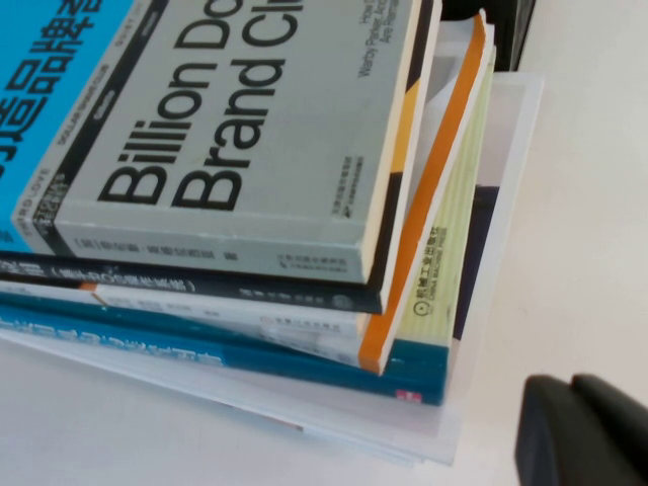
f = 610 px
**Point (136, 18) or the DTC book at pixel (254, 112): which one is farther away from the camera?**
Point (136, 18)

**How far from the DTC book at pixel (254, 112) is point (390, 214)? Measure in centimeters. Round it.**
About 6 centimeters

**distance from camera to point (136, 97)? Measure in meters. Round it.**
About 0.23 meters

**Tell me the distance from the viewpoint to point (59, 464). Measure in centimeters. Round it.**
About 30 centimeters

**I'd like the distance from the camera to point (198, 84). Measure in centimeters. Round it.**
About 23 centimeters

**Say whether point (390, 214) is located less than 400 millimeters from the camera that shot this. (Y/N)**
Y

